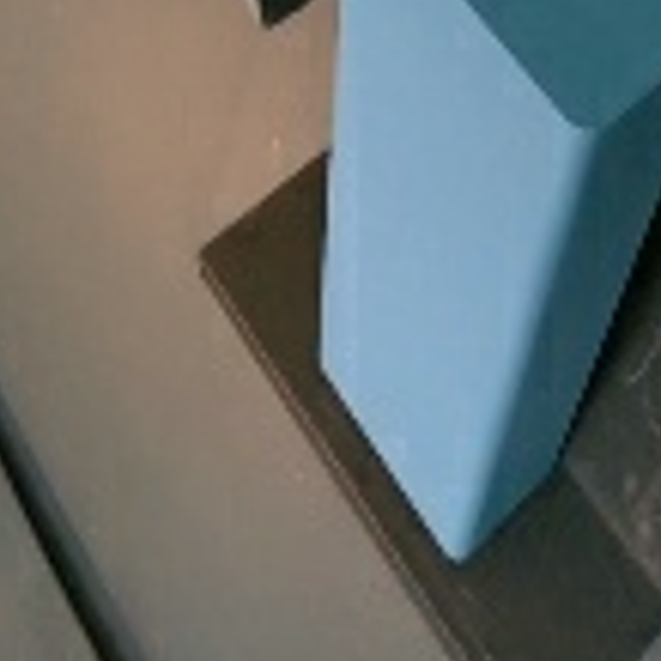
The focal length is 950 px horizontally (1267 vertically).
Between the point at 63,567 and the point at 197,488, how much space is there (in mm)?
68

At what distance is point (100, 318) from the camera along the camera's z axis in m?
0.310

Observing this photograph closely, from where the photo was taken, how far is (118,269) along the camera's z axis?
30.3 cm

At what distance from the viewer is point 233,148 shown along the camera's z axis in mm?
272

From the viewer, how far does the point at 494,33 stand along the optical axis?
0.121 m

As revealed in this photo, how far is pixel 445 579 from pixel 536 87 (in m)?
0.102

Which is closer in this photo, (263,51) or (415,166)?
(415,166)

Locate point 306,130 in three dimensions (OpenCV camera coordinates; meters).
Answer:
(-0.006, -0.040, 0.255)

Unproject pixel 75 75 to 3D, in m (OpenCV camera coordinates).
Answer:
(-0.080, -0.061, 0.311)

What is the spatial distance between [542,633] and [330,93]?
11.8 cm

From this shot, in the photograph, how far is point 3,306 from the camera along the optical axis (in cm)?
34.0

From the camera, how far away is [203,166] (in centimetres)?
27.9

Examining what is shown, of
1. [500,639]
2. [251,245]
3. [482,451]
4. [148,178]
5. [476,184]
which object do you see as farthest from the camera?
[148,178]

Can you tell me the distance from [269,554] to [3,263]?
13.3 centimetres

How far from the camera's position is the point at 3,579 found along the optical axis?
31.8cm

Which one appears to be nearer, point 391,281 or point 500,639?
point 391,281

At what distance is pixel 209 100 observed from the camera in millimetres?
276

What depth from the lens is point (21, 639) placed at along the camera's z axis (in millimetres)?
310

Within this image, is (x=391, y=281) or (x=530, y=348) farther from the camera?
(x=391, y=281)

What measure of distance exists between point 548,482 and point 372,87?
8.8 cm

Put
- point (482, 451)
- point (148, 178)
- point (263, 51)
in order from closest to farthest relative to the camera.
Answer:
point (482, 451), point (263, 51), point (148, 178)

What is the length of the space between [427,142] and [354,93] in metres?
0.019

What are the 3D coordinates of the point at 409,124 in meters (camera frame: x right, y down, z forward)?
(0.012, -0.024, 0.145)
